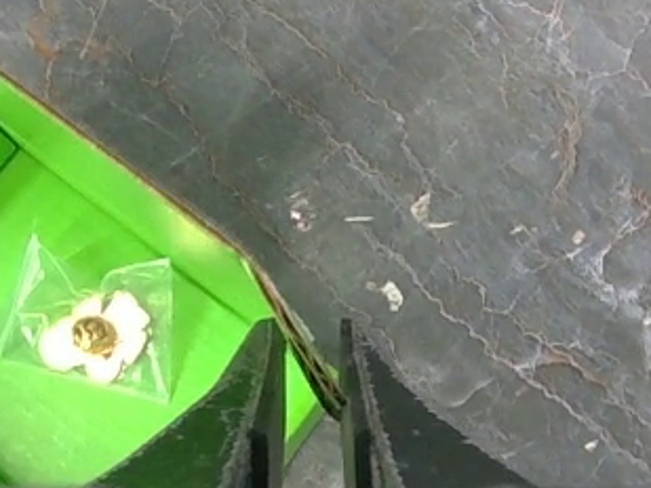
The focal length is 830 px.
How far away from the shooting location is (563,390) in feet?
0.69

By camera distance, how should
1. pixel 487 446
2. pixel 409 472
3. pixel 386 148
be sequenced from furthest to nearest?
1. pixel 386 148
2. pixel 487 446
3. pixel 409 472

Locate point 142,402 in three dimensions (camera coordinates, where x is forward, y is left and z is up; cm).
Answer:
(22.6, 5.0, -4.4)

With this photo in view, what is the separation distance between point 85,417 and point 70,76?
10.4 centimetres

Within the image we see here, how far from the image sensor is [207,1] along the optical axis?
0.821 feet

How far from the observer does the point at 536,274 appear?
8.53 inches

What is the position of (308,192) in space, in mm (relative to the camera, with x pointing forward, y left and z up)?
(233, 5, 15)

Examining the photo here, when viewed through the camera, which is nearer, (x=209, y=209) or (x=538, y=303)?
(x=538, y=303)

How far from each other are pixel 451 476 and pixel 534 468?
13.8cm

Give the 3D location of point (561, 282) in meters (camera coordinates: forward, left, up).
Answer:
(0.215, -0.062, -0.010)

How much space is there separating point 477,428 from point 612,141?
3.30 inches

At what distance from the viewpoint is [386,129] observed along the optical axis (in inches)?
9.13

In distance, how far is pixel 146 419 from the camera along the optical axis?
0.23 meters

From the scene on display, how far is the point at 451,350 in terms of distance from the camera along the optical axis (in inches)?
8.55

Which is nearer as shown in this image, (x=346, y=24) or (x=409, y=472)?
(x=409, y=472)

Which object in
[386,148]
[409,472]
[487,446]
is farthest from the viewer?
[386,148]

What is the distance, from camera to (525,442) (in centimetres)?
20.9

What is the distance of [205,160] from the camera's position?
24.0cm

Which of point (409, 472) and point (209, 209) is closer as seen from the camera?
point (409, 472)

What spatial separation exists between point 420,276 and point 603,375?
0.174 feet

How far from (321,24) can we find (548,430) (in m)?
0.13

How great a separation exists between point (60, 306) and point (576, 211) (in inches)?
5.74

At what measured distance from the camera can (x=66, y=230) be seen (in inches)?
9.51
